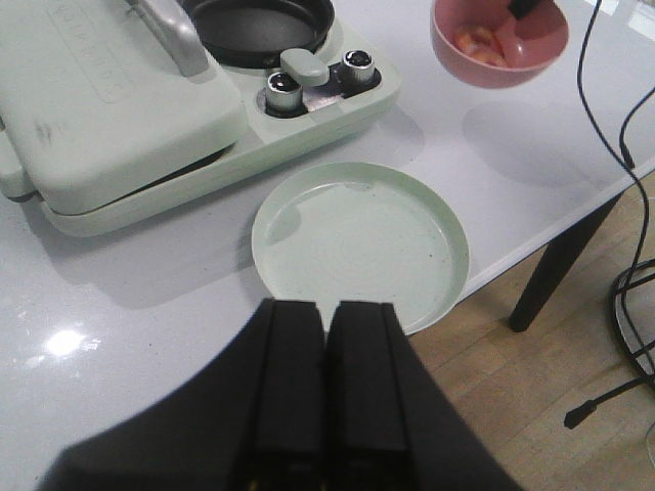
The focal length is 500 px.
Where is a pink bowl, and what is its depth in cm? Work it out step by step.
Location: (533, 41)
Edges: (433, 43), (566, 43)
Size in the image = 566 - 433 = 133 px
True size ≈ 12.3 cm
Depth = focal length * true size / size in the image = 500 * 12.3 / 133 = 46.2 cm
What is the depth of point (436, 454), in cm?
6.9
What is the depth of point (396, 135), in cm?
54.5
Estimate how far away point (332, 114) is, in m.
0.466
